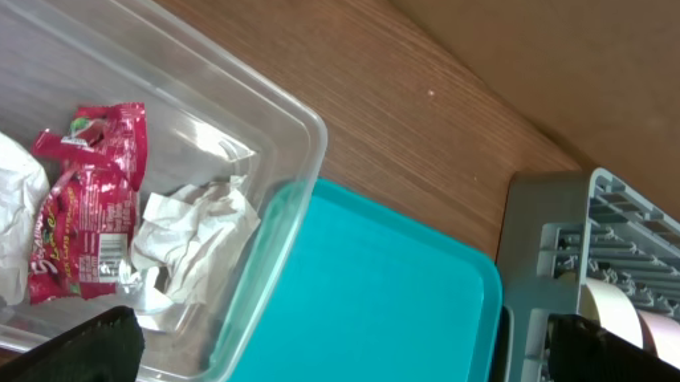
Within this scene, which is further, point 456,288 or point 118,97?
point 456,288

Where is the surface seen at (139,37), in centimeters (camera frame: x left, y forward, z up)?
(13.5, 28.9, 10.4)

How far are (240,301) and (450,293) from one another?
241mm

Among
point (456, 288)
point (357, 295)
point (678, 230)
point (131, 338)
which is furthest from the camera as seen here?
point (678, 230)

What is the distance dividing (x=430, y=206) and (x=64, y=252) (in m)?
0.34

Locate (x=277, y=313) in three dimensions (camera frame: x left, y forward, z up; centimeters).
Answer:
(5.3, 37.3, -10.5)

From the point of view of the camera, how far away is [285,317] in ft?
1.24

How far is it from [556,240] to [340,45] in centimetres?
31.3

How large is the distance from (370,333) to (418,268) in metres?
0.08

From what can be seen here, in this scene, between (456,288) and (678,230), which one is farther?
(678,230)

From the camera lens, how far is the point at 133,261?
0.30 m

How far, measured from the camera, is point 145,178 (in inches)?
13.03

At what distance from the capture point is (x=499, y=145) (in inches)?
21.34

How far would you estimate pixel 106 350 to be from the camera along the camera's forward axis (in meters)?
0.08

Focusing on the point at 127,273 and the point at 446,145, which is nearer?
the point at 127,273

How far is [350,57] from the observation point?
438mm

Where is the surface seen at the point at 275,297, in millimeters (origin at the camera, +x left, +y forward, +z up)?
(55, 373, -91)

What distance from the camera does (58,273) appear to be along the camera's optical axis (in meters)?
0.26

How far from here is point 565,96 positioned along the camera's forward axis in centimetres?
50.5

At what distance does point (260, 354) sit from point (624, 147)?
0.52m

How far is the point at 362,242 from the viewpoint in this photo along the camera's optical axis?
421 mm

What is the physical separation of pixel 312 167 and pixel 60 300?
18.9cm

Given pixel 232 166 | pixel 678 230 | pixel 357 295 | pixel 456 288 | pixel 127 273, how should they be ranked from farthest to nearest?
pixel 678 230, pixel 456 288, pixel 357 295, pixel 232 166, pixel 127 273
